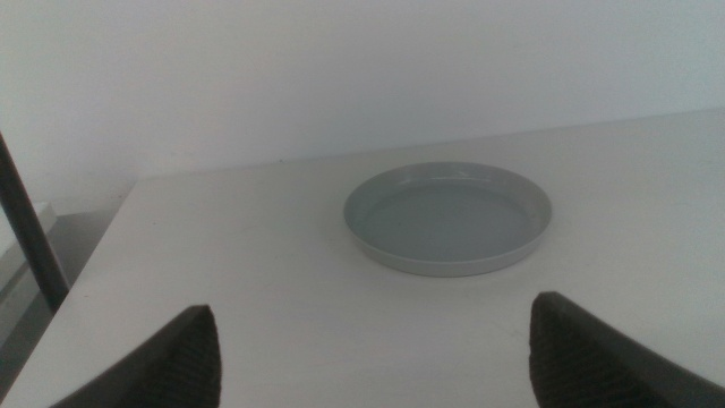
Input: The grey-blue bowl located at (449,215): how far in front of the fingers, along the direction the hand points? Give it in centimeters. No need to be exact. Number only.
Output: 36
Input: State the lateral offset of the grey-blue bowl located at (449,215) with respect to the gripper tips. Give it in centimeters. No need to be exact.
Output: right: 8
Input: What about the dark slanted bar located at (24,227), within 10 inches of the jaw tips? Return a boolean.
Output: false
